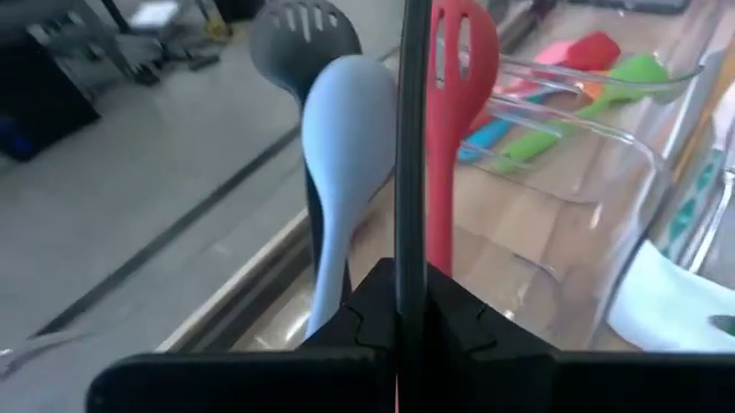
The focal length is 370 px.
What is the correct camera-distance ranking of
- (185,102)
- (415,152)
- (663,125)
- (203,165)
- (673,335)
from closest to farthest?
1. (415,152)
2. (673,335)
3. (663,125)
4. (203,165)
5. (185,102)

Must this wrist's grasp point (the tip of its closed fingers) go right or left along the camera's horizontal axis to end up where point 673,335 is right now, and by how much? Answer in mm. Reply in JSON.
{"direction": "right", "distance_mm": 140}

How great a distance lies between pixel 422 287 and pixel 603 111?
0.34 metres

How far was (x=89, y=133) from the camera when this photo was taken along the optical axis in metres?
2.14

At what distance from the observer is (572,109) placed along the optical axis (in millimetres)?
337

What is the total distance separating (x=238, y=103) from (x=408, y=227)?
2266 millimetres

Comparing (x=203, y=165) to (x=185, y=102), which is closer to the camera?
(x=203, y=165)

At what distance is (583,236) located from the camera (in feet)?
0.84

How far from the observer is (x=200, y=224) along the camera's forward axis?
5.140ft

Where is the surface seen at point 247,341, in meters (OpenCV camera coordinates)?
(-0.080, 0.086, 0.241)

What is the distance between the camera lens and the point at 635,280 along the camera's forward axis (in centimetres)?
21.9

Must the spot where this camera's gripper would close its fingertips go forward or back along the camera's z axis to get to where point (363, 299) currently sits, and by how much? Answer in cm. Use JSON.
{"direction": "back", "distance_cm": 3.2}

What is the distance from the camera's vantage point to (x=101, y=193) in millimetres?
1783

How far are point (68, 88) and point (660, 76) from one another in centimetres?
261.4

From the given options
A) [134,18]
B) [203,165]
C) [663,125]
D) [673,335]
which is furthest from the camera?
[134,18]

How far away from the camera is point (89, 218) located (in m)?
1.68

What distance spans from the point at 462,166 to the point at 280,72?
0.17m

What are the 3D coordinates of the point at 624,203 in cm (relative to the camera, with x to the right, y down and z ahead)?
(18.4, -0.5, 26.7)

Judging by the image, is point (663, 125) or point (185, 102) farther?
point (185, 102)

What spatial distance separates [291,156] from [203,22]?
192.8cm

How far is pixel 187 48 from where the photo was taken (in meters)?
2.67

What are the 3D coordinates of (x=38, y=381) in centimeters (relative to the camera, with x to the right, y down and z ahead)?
(-108.7, 56.2, 120.6)

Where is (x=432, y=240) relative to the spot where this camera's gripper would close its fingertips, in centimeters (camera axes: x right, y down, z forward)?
(2.0, -0.4, 7.4)

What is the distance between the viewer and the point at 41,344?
1.29 m

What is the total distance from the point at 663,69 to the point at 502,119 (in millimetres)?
169

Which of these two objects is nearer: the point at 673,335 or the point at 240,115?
the point at 673,335

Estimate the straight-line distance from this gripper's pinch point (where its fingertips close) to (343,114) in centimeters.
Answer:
11.5
